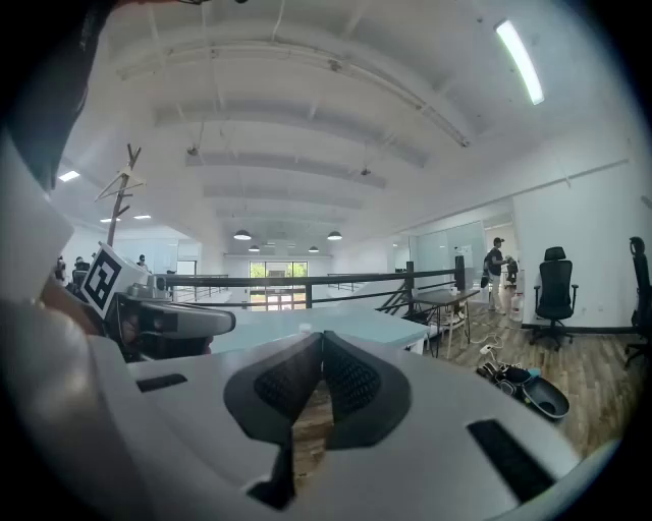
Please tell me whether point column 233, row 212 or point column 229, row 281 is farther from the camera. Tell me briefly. Point column 233, row 212 is further.
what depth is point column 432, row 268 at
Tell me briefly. About 4.55 meters.
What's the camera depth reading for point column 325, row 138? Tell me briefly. Estimated at 2.74 meters.
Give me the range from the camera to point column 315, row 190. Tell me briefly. Around 4.82 meters.
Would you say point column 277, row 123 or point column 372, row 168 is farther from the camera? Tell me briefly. Point column 372, row 168 is more distant.
